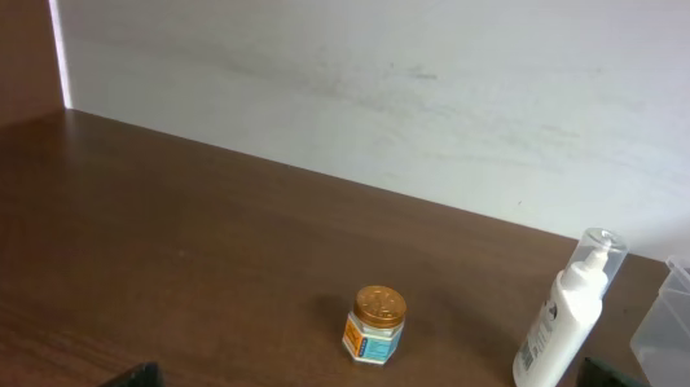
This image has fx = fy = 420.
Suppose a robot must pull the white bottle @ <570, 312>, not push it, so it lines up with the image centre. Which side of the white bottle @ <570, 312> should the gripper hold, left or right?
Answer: Left
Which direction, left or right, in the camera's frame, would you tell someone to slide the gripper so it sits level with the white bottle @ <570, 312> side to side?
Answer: Right
